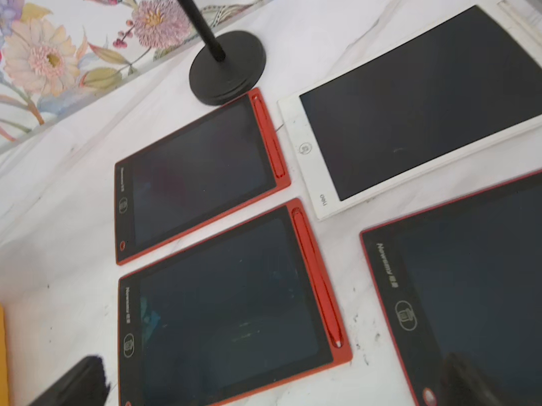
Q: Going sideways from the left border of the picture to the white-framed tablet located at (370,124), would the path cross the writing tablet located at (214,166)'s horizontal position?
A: yes
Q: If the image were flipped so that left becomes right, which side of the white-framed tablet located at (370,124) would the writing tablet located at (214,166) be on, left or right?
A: right
